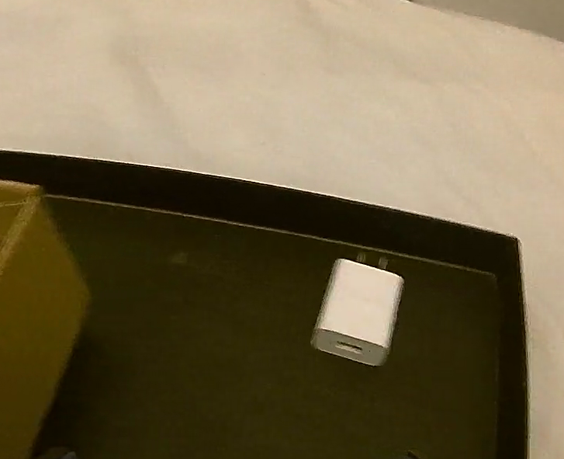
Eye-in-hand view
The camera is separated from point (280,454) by 0.247 m.
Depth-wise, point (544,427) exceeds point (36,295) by 0.050 m.
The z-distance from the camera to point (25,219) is 0.206 m.
